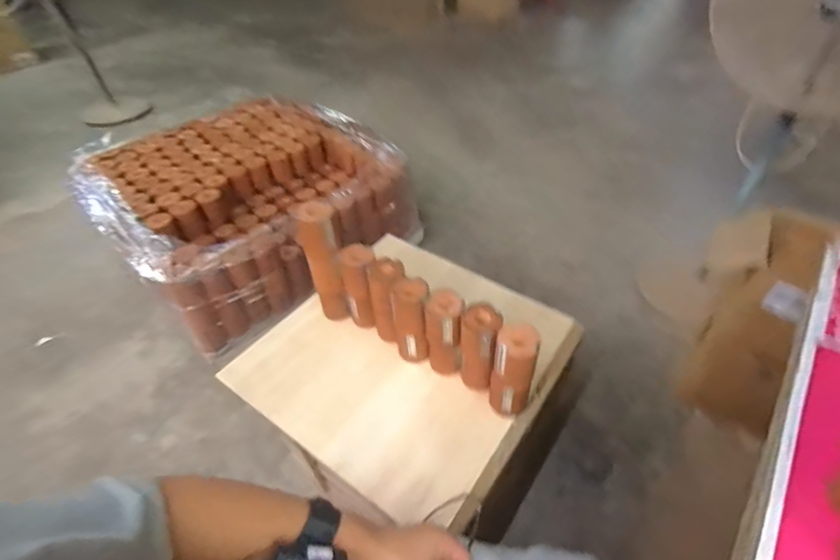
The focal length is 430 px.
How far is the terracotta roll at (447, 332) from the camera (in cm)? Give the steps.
Edge pixels: (446, 289), (440, 374)
True span ≈ 17.8 cm
Span in the image = √((446 - 440)² + (374 - 289)²) = 85 px
Depth = focal length × true span / span in the image = 430 × 17.8 / 85 = 90.0 cm
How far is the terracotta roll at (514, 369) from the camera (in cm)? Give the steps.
Edge pixels: (522, 323), (507, 416)
True span ≈ 18.2 cm
Span in the image = √((522 - 507)² + (416 - 323)²) = 94 px
Depth = focal length × true span / span in the image = 430 × 18.2 / 94 = 83.3 cm
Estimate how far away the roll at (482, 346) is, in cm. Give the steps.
Edge pixels: (486, 303), (467, 387)
True span ≈ 17.6 cm
Span in the image = √((486 - 467)² + (387 - 303)²) = 86 px
Depth = focal length × true span / span in the image = 430 × 17.6 / 86 = 88.0 cm
